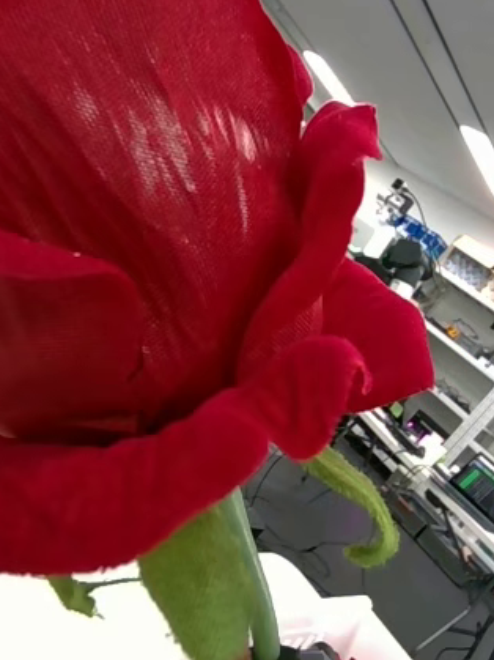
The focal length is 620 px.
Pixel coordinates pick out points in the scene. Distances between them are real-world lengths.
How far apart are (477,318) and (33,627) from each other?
19.805 ft

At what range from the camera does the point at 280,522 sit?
3.201 meters

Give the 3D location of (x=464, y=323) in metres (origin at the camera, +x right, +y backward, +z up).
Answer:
(2.163, -6.066, 0.059)

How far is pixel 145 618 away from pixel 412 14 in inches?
182.25

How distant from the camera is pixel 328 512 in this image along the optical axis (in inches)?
151.70

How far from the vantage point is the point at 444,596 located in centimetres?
395.0

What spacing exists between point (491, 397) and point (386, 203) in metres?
3.859

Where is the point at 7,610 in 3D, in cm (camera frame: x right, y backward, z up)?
(-20.6, -52.1, -24.1)

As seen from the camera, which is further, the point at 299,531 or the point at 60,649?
the point at 299,531

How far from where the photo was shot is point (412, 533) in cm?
476.7

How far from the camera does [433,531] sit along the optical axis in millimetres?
5078

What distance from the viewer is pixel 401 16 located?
444.0 centimetres

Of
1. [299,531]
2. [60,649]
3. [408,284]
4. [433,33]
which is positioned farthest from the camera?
[433,33]

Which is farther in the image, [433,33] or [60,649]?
[433,33]

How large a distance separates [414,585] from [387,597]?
1.774ft

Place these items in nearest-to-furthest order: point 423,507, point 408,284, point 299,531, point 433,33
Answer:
point 408,284 → point 299,531 → point 433,33 → point 423,507

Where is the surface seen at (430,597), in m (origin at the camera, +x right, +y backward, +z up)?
(1.147, -3.739, -1.678)

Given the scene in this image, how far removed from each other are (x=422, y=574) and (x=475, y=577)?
31.83 inches

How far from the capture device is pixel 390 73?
5.333 m

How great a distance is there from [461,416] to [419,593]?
233.7cm

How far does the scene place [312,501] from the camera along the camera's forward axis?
3.826 meters

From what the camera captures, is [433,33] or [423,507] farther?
[423,507]

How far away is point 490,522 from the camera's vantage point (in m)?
2.817
